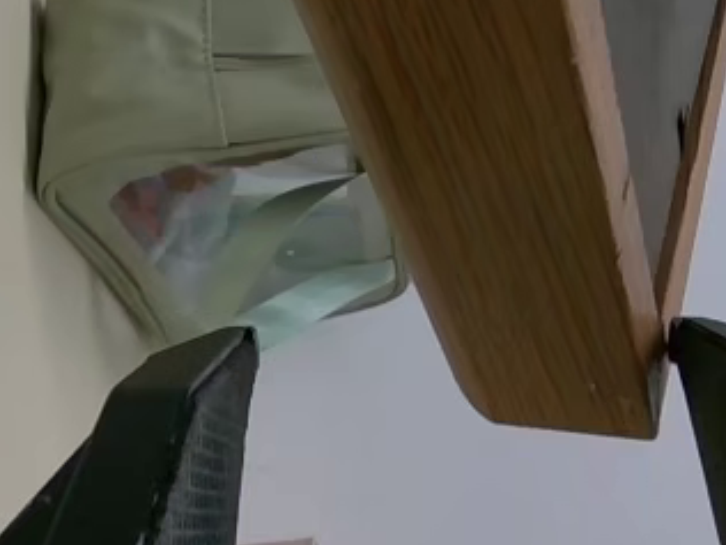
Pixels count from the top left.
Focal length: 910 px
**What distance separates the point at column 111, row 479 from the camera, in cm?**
7 cm

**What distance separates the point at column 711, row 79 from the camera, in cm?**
17 cm

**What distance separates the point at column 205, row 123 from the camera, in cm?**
33 cm

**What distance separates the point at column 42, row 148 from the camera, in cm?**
34 cm

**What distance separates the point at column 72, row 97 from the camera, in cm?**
34 cm

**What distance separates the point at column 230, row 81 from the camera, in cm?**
34 cm

